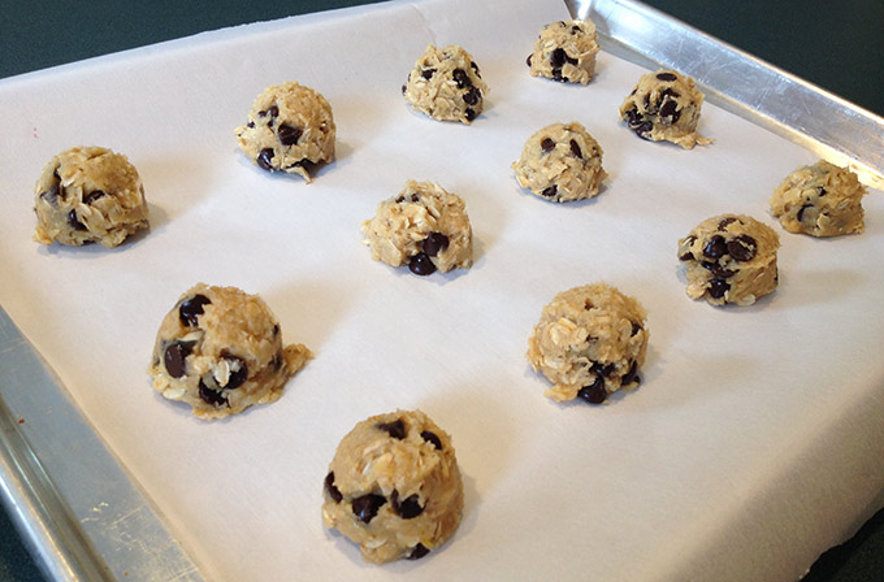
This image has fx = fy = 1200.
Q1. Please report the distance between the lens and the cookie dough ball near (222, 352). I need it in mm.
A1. 379 millimeters

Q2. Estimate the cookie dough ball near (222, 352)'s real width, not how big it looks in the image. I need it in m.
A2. 0.041 meters

